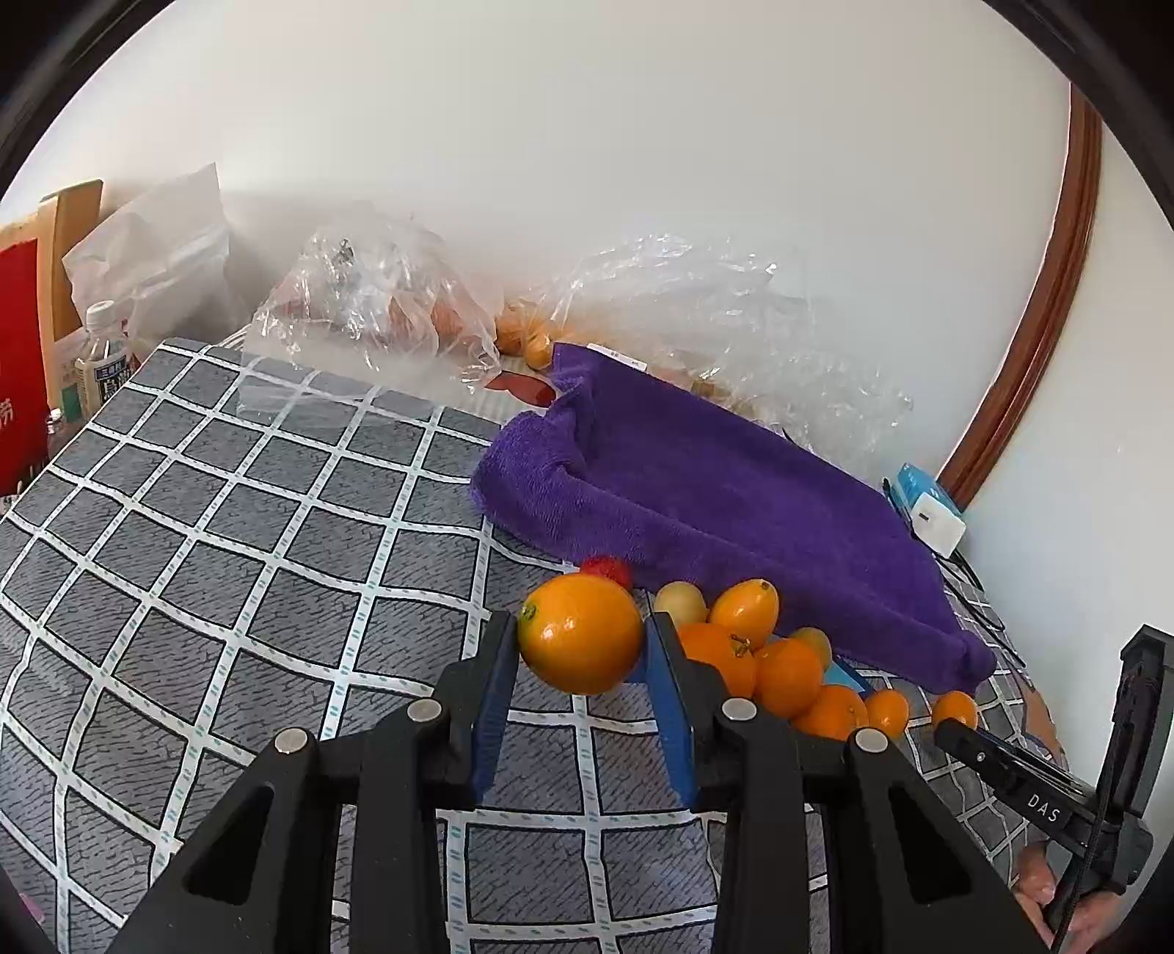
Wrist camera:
### Any idea how far the orange near 580,630 is from the yellow-green fruit near 682,601? Measure in mm.
Approximately 99 millimetres.

### For a 10 millimetres opening, is the orange near 580,630 narrow enough?
no

### Order the purple towel and the orange near 580,630 by distance to the camera: which is closest?
Looks like the orange.

